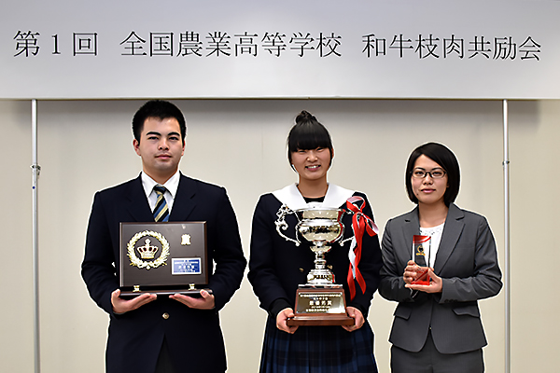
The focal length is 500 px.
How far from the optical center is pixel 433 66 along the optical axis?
3199mm

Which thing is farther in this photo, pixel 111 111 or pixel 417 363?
pixel 111 111

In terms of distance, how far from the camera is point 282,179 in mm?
3422

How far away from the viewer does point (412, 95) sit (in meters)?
3.19

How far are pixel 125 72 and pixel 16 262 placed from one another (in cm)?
148

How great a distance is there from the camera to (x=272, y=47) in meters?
3.14

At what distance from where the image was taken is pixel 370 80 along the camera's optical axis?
3178 mm

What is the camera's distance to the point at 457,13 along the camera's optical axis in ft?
10.5

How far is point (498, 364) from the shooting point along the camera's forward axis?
11.4 ft

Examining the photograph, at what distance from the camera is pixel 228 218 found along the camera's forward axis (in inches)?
81.0

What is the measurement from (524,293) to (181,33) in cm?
287

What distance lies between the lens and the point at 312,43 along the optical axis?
315cm

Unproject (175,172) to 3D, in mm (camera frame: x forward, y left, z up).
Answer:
(2059, 425, 55)

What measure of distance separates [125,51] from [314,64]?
117 cm

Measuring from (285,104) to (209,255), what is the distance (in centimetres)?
161

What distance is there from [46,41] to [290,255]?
2.14 metres

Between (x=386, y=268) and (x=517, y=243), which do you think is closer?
(x=386, y=268)

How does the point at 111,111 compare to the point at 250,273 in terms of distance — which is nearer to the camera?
the point at 250,273

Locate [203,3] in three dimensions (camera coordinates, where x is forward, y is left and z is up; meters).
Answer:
(3.13, 0.47, 1.14)

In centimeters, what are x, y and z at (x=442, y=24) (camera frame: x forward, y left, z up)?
(321, -103, 103)

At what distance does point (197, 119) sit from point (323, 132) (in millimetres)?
1506
